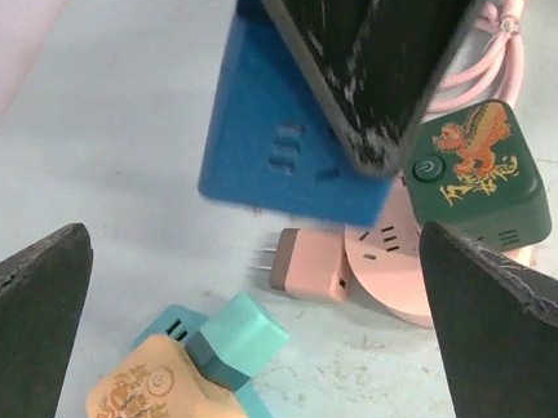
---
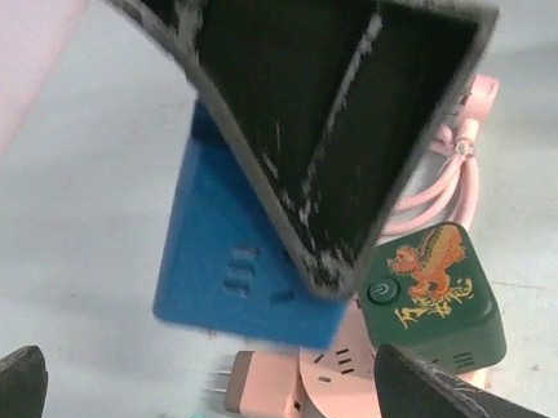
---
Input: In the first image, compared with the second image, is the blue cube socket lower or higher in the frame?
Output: higher
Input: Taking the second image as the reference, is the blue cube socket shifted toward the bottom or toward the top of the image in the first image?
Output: toward the top
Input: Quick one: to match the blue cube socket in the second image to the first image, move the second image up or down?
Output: up
